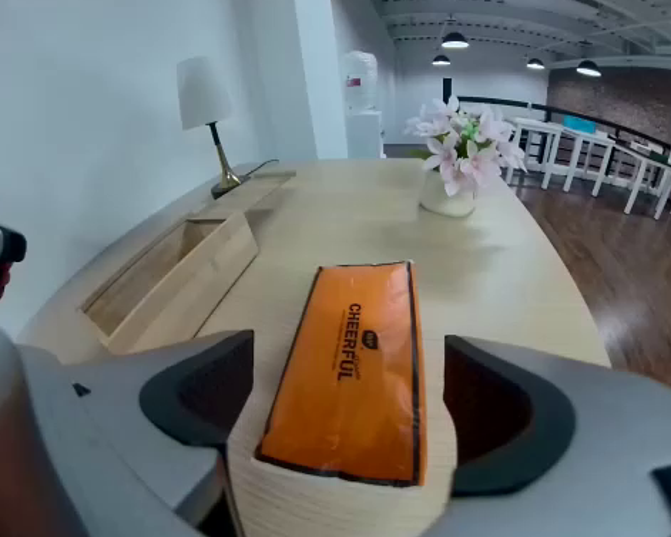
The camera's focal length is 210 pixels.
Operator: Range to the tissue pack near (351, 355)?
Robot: 121 mm, roughly.
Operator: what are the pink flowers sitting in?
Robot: a white vase on the table
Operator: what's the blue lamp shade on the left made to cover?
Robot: the lamp shade is white, not blue
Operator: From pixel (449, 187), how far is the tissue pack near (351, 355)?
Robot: About 274 mm.
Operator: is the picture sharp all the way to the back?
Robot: no, the background looks a bit soft and grainy.
